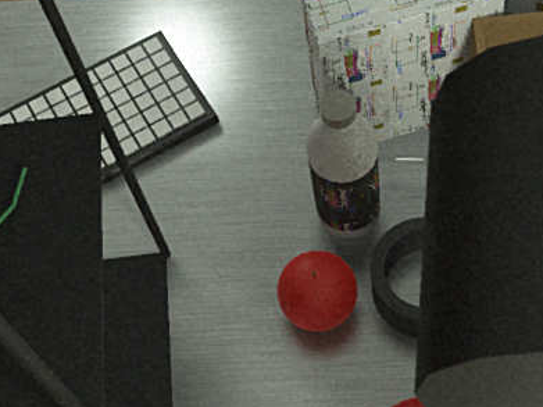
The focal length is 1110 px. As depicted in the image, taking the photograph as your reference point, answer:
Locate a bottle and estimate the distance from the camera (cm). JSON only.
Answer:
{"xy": [343, 167], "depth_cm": 94.2}

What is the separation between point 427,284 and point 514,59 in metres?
0.070

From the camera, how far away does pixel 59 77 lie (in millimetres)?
1185

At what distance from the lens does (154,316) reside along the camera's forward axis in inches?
41.05

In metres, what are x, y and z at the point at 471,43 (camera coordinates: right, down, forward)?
(0.179, -0.143, 0.982)

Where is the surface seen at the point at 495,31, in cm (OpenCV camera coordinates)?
(19.7, -15.2, 96.4)

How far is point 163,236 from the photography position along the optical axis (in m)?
1.043

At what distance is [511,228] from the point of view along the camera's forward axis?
0.294 meters

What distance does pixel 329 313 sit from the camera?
0.976 m

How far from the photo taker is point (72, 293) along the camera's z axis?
777mm

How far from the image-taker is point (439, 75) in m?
1.027

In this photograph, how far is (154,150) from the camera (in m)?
1.117
